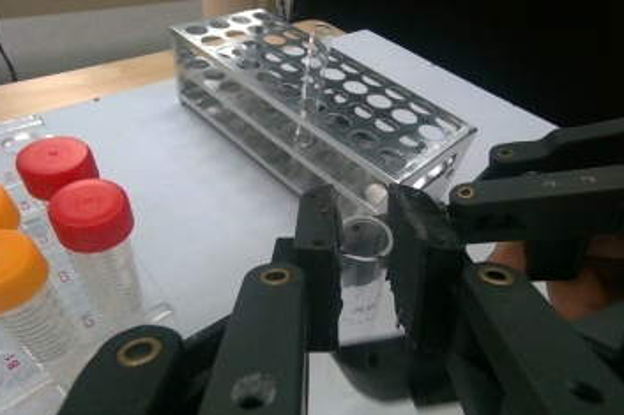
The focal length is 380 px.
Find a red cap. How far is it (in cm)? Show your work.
Pixel: (91, 216)
Endpoints: (79, 180), (102, 249)
Apparent size = √((102 − 79)² + (249 − 180)²) = 73 px
Actual size ≈ 2.2 cm
Depth = focal length × actual size ÷ apparent size = 380 × 2.2 ÷ 73 = 11.5 cm
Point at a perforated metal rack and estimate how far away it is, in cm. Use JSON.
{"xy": [386, 138], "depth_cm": 24.8}
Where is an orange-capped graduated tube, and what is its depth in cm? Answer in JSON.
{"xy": [0, 288], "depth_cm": 9.6}
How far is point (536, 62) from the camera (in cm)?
94.8
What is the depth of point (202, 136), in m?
0.339
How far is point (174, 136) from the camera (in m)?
0.334
